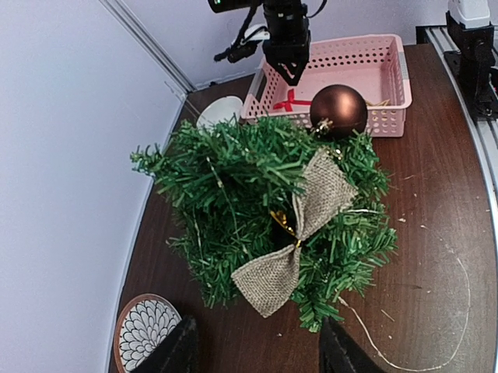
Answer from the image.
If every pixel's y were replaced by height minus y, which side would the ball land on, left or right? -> right
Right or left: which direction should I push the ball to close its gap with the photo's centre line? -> left
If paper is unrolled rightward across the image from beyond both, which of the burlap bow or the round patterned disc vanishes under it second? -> the burlap bow
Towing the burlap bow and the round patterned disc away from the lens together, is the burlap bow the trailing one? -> yes
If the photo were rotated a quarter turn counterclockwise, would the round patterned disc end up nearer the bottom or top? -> bottom
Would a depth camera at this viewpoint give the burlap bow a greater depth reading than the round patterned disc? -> no
